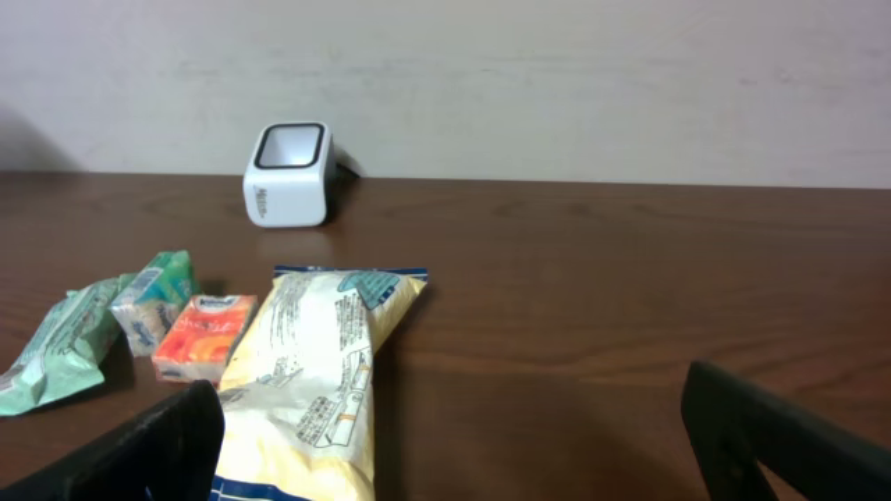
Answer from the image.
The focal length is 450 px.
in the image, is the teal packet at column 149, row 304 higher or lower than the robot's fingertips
Higher
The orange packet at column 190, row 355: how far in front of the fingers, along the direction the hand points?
17.2 centimetres
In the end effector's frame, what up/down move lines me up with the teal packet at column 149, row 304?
Down by 9.9 centimetres
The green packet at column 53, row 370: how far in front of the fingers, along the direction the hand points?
15.8 centimetres
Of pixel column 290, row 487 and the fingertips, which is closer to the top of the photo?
The fingertips
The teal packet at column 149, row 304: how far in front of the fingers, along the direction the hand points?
20.4 centimetres
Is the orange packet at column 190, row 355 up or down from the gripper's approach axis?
Down
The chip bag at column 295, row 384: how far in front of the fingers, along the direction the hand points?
13.3 centimetres
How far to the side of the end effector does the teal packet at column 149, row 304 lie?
Left by 21.2 centimetres
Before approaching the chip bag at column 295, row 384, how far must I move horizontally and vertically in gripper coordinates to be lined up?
Left by 8.5 centimetres; down by 11.0 centimetres
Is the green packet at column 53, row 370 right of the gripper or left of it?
Left
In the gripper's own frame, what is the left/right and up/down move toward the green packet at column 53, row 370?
Left by 25.4 centimetres; down by 12.2 centimetres
